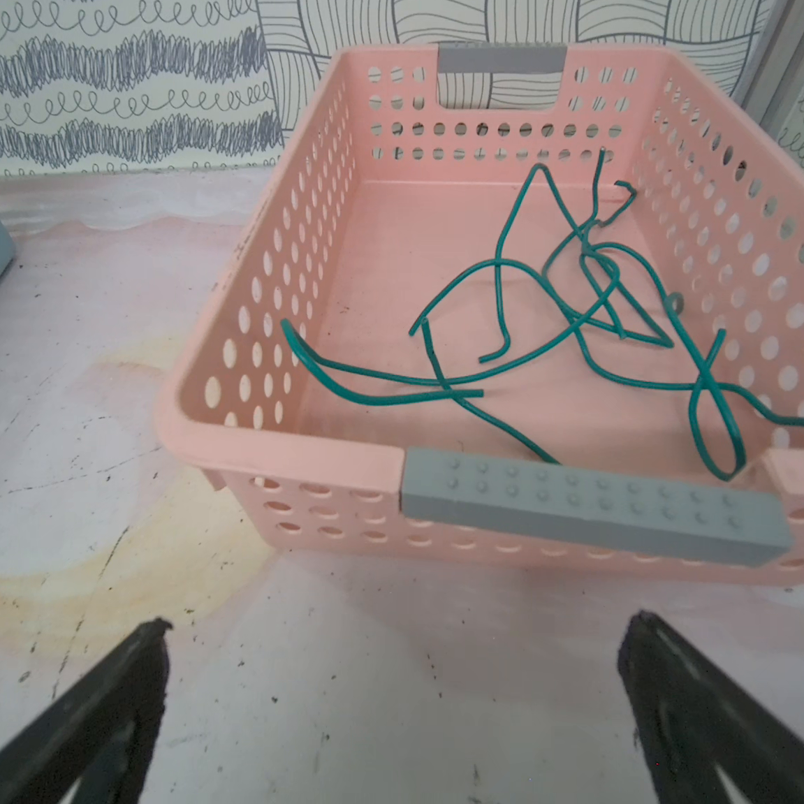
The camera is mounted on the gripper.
> Quick one: in the hand's frame, is the pink basket seen at column 525, row 506 up or down from the tool line, and how far in centimeters?
Up: 2.1 cm
> Which way is the pink basket seen at column 525, row 506 from the fingertips, left or right, and how far in centimeters?
Right: 2.8 cm
> What forward distance along the gripper's axis separates the fingertips from the pink basket seen at column 525, row 506 in centimeters?
Roughly 1.5 cm
